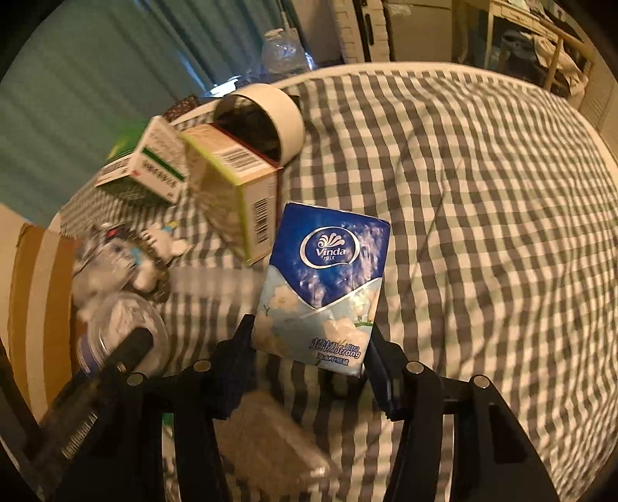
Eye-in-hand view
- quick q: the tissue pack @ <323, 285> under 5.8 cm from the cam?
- no
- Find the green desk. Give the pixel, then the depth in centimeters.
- I don't see any green desk in this image.
